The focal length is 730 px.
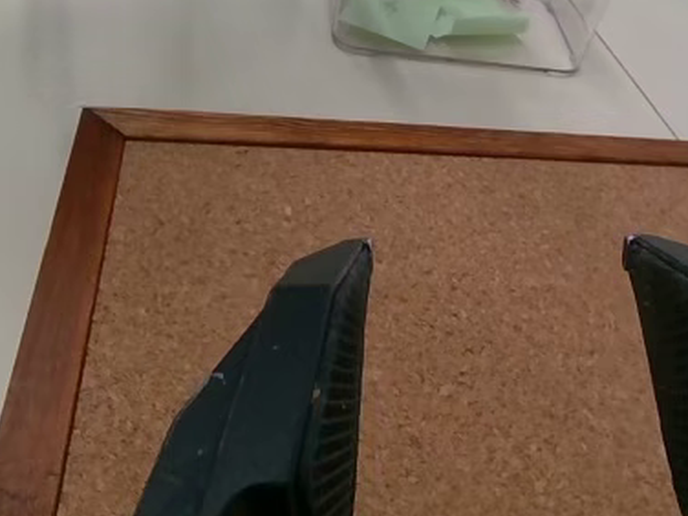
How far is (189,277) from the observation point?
247 mm

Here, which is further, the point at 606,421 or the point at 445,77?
the point at 445,77

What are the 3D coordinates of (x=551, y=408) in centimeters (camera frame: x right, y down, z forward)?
(6.7, 4.9, 23.0)

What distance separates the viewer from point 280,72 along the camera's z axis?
13.92 inches

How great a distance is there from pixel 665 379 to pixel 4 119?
0.291 meters

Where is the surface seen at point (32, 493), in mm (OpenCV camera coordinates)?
(-78, 59, 194)

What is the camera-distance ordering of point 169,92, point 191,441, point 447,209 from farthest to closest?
point 169,92 → point 447,209 → point 191,441

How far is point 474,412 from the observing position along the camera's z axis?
8.87 inches

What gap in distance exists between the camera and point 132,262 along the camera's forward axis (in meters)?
0.249

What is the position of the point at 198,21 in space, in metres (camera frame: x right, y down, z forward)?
(-0.076, -0.124, 0.375)

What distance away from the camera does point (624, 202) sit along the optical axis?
1.004 feet

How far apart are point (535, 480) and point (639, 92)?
0.865ft

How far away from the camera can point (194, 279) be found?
247 millimetres

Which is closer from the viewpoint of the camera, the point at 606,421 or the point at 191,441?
the point at 191,441

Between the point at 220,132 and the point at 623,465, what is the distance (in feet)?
0.649

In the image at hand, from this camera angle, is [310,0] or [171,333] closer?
[171,333]

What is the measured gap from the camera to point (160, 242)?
10.07 inches

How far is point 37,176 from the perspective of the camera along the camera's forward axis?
28.3 centimetres

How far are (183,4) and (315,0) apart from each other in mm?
73

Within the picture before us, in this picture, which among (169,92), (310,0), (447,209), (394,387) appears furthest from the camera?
(310,0)

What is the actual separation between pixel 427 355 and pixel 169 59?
0.203 m

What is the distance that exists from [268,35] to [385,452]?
0.242m

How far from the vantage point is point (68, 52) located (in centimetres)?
34.3
